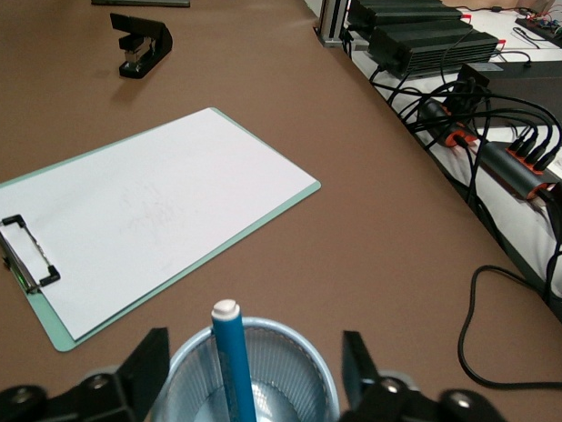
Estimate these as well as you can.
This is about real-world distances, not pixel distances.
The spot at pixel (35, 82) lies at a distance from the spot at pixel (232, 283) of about 18 in.
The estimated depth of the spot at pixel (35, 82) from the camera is 21 in.
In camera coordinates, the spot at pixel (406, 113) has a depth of 23 in.
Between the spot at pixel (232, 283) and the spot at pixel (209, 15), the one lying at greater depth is the spot at pixel (209, 15).
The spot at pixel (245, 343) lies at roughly 8 in from the camera.
